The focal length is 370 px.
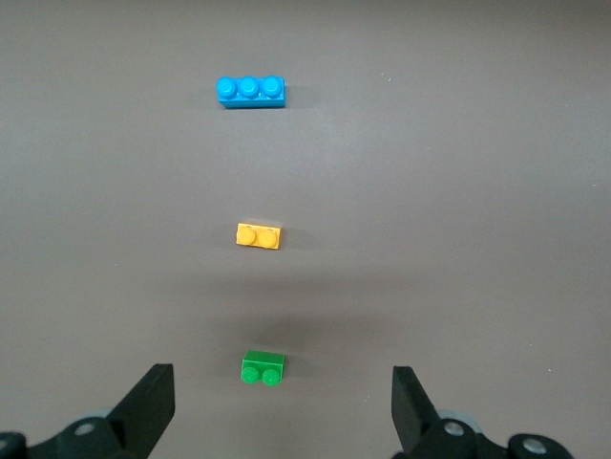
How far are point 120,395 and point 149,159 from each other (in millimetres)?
392

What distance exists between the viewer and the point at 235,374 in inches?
23.91

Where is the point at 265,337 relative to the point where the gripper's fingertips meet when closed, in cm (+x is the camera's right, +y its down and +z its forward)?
(-5.9, 10.5, 43.6)

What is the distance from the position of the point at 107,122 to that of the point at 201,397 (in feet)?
1.52

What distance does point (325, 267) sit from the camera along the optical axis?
23.12 inches

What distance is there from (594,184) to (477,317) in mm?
274

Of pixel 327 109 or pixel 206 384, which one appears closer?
pixel 327 109

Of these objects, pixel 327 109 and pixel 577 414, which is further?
pixel 577 414

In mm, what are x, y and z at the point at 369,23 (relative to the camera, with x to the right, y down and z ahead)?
(92, -313, 547)

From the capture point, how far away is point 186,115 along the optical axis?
563 millimetres

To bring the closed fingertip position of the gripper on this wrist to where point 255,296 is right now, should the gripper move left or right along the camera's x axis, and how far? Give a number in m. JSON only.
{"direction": "left", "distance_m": 0.075}

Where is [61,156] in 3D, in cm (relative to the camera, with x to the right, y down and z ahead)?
(-38.4, -12.0, 57.0)

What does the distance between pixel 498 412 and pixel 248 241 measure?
50.1 centimetres

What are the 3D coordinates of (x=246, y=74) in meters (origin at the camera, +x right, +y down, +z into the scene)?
(-0.093, -0.241, 0.556)

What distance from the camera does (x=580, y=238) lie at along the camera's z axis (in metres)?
0.58

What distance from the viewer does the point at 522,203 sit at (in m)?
0.57

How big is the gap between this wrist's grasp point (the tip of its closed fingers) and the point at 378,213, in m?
0.44

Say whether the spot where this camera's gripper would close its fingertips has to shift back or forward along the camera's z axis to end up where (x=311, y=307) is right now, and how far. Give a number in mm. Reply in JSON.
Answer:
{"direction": "forward", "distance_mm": 430}

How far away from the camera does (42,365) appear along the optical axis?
60.7cm

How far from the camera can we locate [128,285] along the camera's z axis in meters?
0.59

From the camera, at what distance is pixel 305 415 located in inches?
24.19

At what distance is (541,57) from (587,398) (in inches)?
21.67

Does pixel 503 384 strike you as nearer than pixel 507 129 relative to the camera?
No

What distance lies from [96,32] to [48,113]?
143 mm

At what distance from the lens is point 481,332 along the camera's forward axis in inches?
23.51
